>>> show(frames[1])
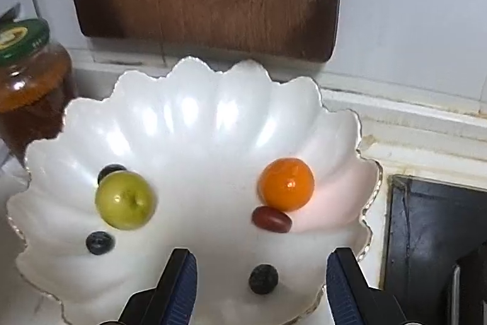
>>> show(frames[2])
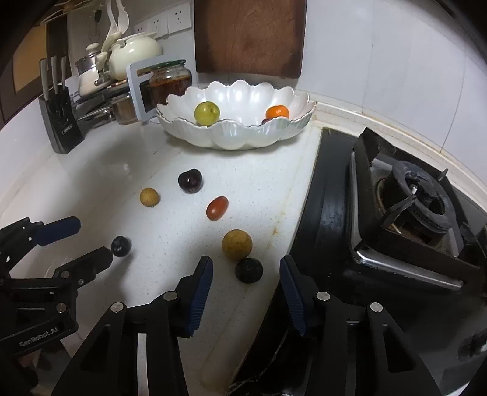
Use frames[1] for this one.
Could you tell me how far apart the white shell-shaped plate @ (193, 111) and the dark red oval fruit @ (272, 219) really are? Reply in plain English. Measured in 3D, the distance from the white shell-shaped plate @ (193, 111) to the dark red oval fruit @ (272, 219) is 14.6 centimetres.
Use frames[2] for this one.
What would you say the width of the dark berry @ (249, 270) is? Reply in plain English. To fit around the dark berry @ (249, 270), the fingers should spread 2.3 centimetres.
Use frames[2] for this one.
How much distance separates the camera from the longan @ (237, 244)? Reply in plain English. The longan @ (237, 244) is at a depth of 15.0 centimetres.
